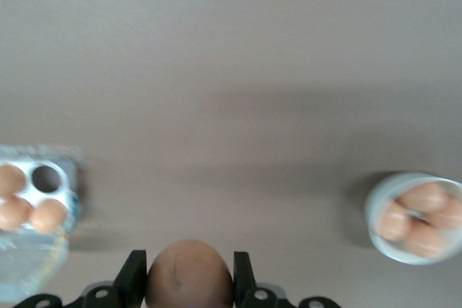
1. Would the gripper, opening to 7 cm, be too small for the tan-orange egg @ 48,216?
no
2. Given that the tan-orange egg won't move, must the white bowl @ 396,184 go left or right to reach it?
left
